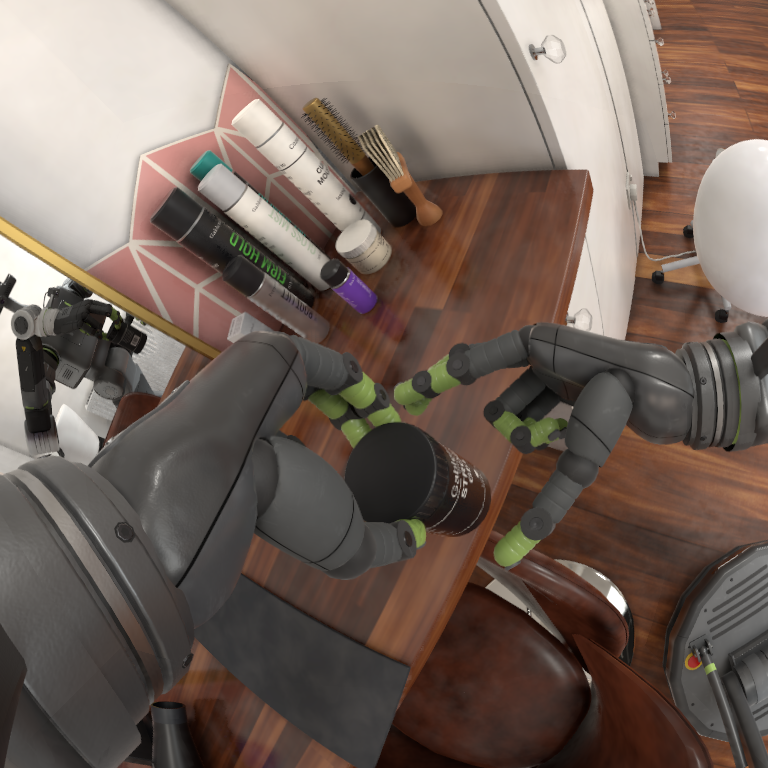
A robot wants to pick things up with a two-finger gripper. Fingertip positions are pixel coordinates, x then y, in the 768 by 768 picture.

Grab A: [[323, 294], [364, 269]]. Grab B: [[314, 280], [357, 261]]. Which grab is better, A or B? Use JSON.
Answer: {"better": "A", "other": "slips"}

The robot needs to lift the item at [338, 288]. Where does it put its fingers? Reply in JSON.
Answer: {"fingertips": [[329, 298], [358, 266]]}

